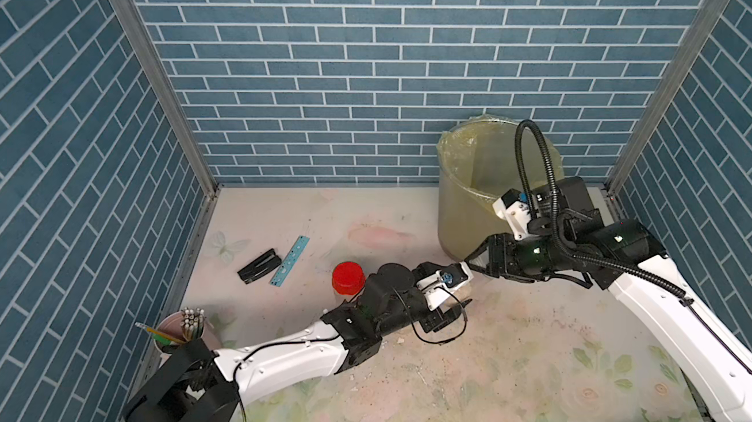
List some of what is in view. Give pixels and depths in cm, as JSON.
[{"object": "black stapler", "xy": [266, 262], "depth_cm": 103.4}, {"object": "teal ruler", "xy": [292, 258], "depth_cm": 107.4}]
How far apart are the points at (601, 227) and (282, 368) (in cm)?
44.9
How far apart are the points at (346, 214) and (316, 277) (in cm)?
20.8
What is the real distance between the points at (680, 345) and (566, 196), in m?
0.212
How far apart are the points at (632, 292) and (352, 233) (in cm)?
74.8
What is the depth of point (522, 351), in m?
0.926
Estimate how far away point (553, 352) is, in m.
0.921
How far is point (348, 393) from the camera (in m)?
0.863
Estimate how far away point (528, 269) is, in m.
0.635
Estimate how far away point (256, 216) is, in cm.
116.1
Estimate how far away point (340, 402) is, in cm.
85.1
